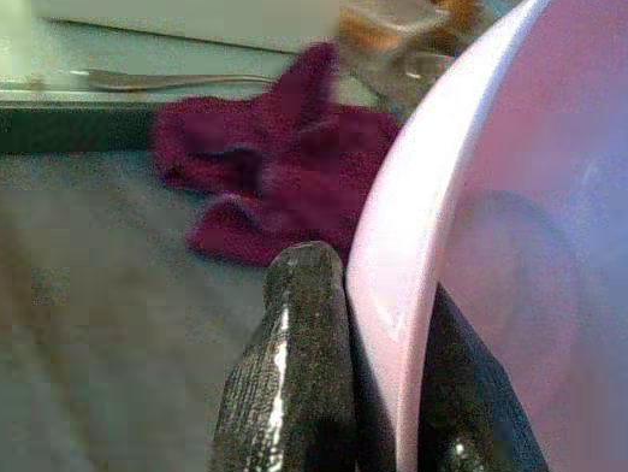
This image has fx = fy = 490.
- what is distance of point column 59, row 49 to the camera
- approx. 25.9 cm
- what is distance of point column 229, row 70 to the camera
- approx. 29.5 cm
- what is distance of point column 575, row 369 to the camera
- approx. 13.7 cm
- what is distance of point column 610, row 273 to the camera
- approx. 13.6 cm
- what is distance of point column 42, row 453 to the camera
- approx. 14.1 cm
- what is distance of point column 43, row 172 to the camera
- approx. 22.2 cm
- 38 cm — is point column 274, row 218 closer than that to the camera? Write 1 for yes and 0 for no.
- 1
